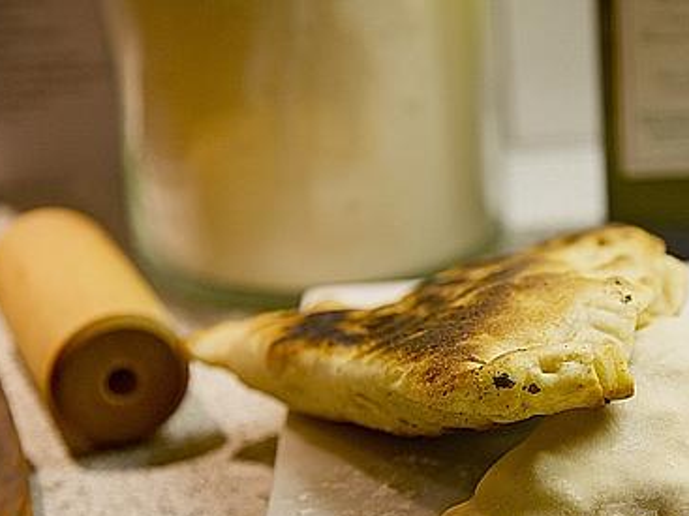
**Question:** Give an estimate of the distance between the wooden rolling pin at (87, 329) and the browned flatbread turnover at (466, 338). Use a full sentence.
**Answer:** distance from the wooden rolling pin at (87, 329) to the browned flatbread turnover at (466, 338) is roughly 17.6cm

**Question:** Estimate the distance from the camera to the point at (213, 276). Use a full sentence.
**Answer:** The point at (213, 276) has a depth from the camera of 95.3cm.

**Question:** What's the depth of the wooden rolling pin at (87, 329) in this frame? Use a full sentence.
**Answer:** Relative to the camera, the wooden rolling pin at (87, 329) sits at a depth of 79.1cm.

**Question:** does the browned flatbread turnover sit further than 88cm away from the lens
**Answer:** No

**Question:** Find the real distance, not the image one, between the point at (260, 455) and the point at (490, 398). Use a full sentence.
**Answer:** The real-world distance between the point at (260, 455) and the point at (490, 398) is approximately 18.8cm.

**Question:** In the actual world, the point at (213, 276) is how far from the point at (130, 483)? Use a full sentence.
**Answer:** The vector from the point at (213, 276) to the point at (130, 483) has a length of 17.1cm.

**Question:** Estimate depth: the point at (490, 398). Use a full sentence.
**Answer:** The camera depth at the point at (490, 398) is 65.4cm.

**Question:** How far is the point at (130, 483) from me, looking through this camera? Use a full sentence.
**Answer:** The camera is separated from the point at (130, 483) by 80.2cm.

